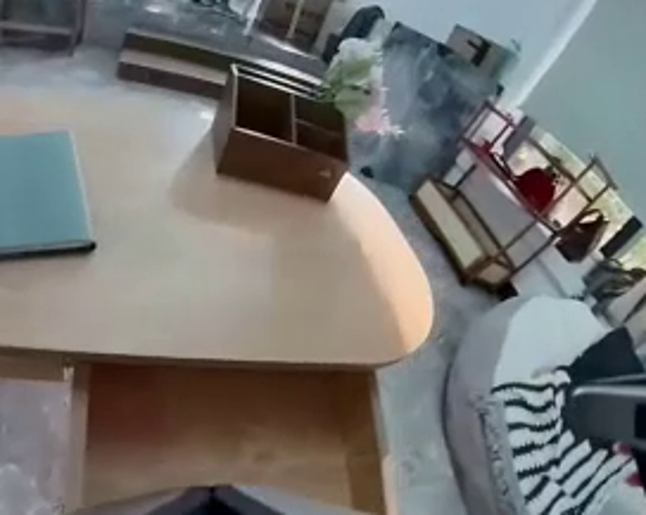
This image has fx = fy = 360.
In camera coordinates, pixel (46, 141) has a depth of 13.7 inches.
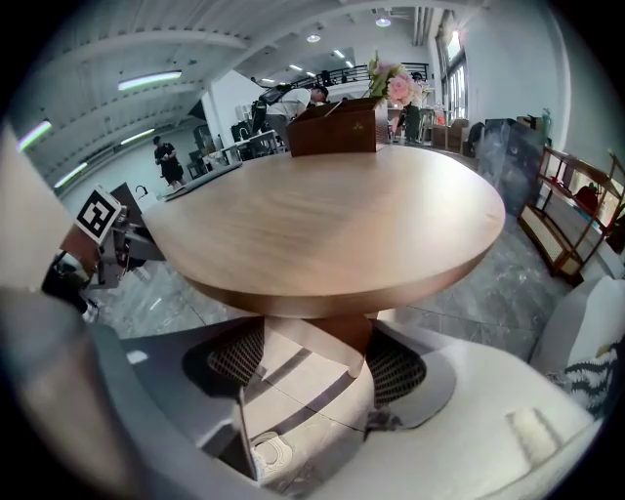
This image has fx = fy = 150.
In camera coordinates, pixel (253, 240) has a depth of 2.3 inches.
